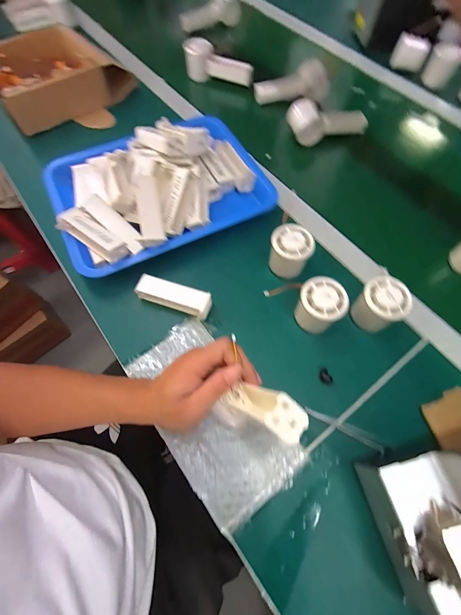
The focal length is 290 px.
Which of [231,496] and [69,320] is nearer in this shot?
[231,496]

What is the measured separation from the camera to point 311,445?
33.8 centimetres

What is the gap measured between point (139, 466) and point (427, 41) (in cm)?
103.3

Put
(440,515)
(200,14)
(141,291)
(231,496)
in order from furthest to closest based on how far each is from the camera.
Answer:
(200,14)
(141,291)
(231,496)
(440,515)

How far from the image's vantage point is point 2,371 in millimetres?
336

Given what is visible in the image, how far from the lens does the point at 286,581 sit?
0.29 metres

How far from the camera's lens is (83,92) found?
0.56 metres

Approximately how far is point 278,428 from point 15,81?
76.6 centimetres

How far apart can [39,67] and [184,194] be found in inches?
20.11

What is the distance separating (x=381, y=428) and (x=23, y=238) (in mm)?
1297

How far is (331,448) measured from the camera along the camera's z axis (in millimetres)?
338

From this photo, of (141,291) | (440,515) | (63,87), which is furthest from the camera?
(63,87)

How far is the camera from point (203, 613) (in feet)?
1.22

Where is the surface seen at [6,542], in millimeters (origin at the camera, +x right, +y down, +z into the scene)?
(-167, 175, 213)

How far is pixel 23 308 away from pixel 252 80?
955 millimetres

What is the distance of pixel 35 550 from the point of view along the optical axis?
0.23 meters

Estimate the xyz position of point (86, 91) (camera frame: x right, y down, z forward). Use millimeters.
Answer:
(-285, -427, 563)

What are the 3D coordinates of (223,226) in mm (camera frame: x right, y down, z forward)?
(-12, -127, 451)

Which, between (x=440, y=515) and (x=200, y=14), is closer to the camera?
(x=440, y=515)

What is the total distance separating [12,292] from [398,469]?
1078 millimetres

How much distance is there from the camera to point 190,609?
14.63 inches

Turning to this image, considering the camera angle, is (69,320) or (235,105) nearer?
(235,105)

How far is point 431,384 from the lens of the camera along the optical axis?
1.231 ft
